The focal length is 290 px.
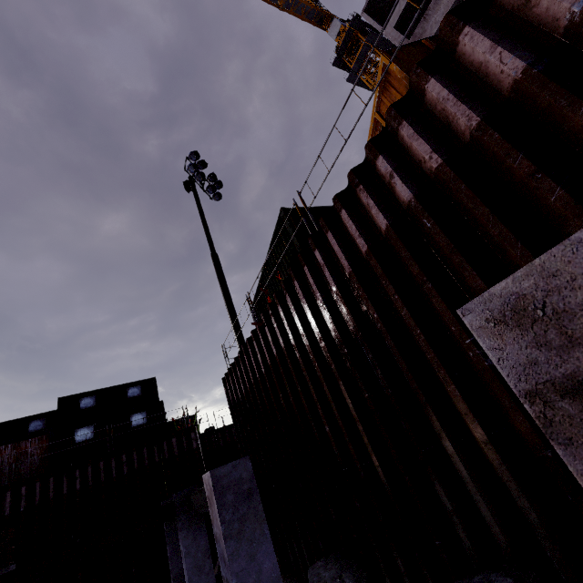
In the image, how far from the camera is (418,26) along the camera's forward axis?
20.0 m

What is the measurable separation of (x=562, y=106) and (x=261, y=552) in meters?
5.89

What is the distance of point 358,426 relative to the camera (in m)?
5.01

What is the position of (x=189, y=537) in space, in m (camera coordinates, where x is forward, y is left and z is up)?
(7.40, 2.58, -6.26)

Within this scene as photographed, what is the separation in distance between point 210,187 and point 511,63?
623 inches

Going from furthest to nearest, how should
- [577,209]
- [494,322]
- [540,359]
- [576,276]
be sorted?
[577,209] → [494,322] → [540,359] → [576,276]

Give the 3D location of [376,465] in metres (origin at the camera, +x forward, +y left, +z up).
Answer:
(4.71, -1.38, -2.82)

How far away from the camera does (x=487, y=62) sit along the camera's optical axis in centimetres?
296

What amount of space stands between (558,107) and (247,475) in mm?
5525

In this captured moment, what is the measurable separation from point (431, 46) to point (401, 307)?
447cm

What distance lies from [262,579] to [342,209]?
5.33 meters

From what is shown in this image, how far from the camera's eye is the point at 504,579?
300 cm

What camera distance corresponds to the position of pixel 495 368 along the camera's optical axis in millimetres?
3135

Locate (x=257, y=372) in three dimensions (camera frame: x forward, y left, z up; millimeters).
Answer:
(8531, 1000, -2359)

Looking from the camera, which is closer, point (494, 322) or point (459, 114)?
point (494, 322)

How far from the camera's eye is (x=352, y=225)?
15.5ft

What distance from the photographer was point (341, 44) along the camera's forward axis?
39.2 m

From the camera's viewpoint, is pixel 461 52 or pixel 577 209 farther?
pixel 461 52

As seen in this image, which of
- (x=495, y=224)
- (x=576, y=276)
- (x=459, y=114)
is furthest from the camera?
(x=459, y=114)

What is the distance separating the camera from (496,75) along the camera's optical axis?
2.95 metres

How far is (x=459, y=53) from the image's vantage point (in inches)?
128

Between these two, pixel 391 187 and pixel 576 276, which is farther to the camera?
pixel 391 187

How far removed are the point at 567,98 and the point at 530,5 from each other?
3.37ft
